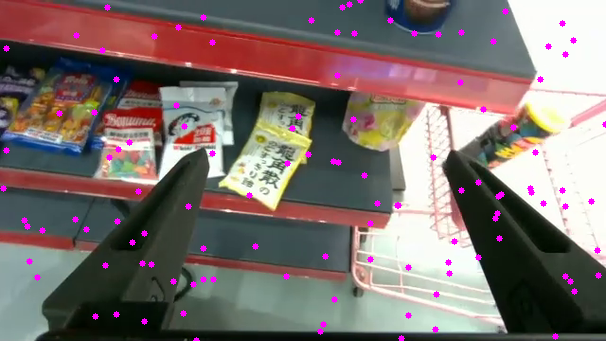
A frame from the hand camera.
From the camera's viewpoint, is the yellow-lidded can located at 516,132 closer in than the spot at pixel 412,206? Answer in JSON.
{"value": true}

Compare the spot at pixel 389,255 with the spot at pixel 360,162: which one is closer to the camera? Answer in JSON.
{"value": "spot at pixel 360,162"}

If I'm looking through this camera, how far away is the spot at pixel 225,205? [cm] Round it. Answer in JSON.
{"value_cm": 68}

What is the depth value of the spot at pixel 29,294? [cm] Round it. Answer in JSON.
{"value_cm": 102}

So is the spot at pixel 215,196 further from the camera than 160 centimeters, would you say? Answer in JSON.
{"value": false}

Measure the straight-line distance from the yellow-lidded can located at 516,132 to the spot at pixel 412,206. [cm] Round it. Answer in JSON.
{"value_cm": 77}

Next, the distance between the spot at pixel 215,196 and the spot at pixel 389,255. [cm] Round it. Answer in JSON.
{"value_cm": 74}

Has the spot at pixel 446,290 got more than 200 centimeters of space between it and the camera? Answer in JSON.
{"value": false}

